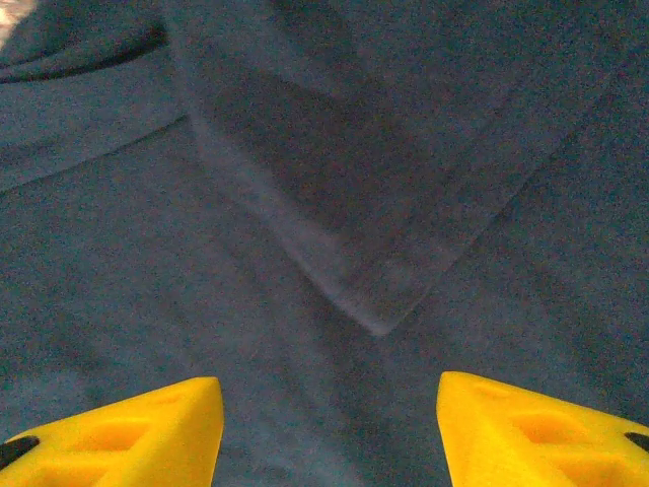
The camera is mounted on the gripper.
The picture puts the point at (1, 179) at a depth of 18 cm.
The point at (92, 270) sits 18 cm from the camera.
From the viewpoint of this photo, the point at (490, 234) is 15 cm away.
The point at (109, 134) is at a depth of 17 cm.
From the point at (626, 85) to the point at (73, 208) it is 22 cm.
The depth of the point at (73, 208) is 18 cm.
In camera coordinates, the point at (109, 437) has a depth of 7 cm.
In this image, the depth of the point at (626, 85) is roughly 13 cm.
